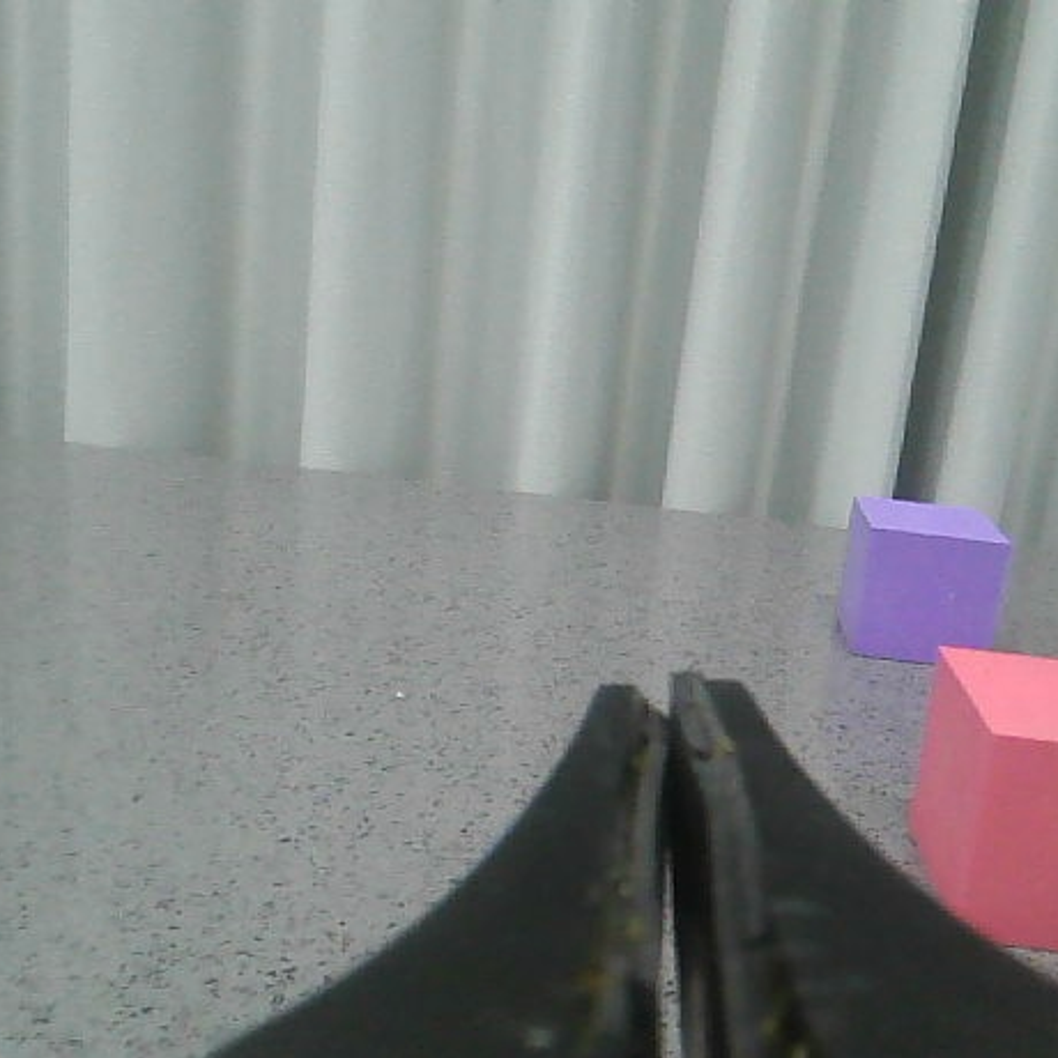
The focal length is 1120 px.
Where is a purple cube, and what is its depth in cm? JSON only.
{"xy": [925, 573], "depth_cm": 49.3}
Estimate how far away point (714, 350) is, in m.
0.696
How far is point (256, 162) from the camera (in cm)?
70.5
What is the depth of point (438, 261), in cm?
71.8
